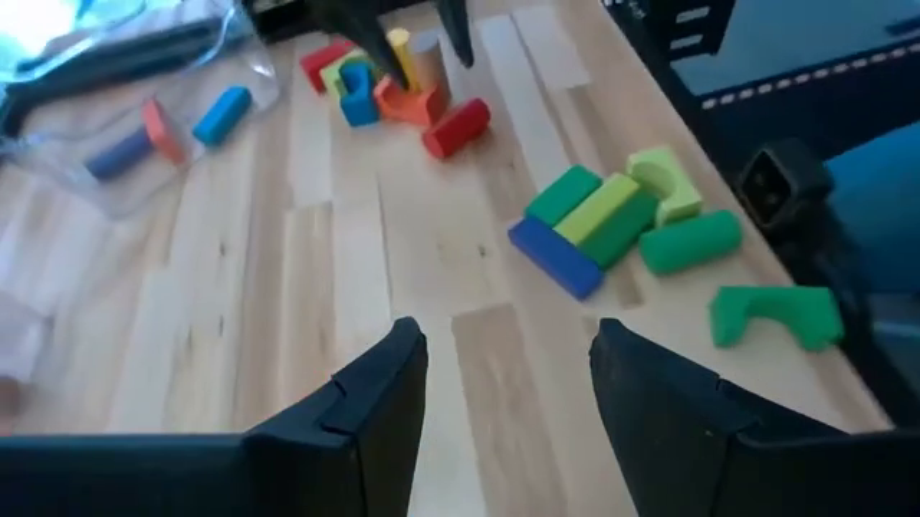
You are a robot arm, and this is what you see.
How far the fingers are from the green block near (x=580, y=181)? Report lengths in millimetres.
Measured from the fingertips, the green block near (x=580, y=181) is 284 millimetres away.
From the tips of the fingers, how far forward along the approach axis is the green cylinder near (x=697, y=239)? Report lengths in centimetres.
Along where the gripper points, the separation between its tips and the green cylinder near (x=697, y=239) is 20.1 centimetres.
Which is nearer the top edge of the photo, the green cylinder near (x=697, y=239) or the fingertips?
The green cylinder near (x=697, y=239) is nearer the top of the photo than the fingertips.
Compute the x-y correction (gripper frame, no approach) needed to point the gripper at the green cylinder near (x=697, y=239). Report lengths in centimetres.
The in-plane displacement from the gripper axis to the green cylinder near (x=697, y=239) amounts to 14.5 centimetres to the right and 3.5 centimetres down.
